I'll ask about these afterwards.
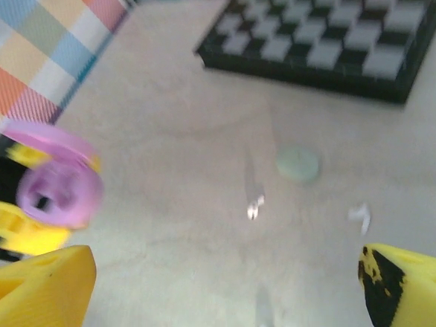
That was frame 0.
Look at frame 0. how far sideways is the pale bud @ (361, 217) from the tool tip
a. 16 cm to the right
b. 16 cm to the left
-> a. 16 cm to the right
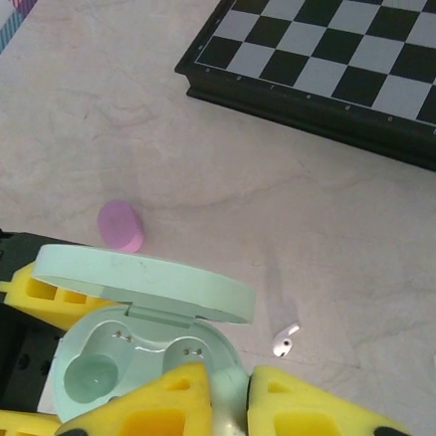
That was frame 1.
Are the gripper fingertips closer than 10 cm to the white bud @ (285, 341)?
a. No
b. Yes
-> a. No
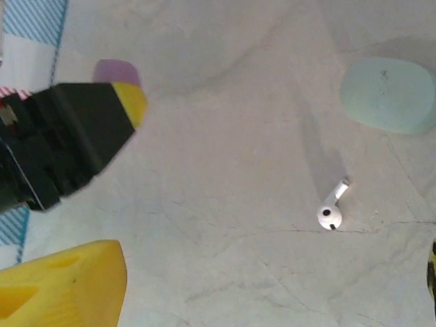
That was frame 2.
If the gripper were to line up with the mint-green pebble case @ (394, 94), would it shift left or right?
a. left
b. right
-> b. right
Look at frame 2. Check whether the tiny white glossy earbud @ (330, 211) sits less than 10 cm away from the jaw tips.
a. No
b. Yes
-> a. No
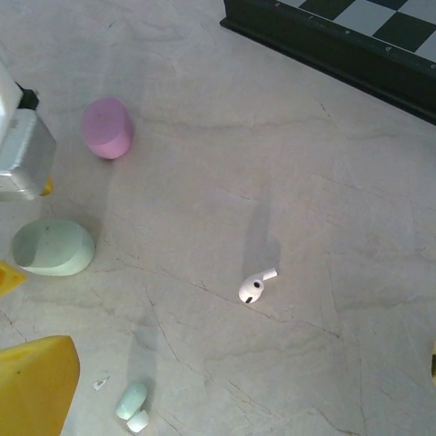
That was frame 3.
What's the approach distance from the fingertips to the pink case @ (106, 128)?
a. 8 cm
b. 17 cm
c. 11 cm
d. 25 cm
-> d. 25 cm
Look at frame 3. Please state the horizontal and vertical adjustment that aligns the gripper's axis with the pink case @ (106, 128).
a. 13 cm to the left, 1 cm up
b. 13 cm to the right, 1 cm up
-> a. 13 cm to the left, 1 cm up
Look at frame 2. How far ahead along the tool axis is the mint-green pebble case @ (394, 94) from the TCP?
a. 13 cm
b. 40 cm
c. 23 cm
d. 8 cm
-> a. 13 cm
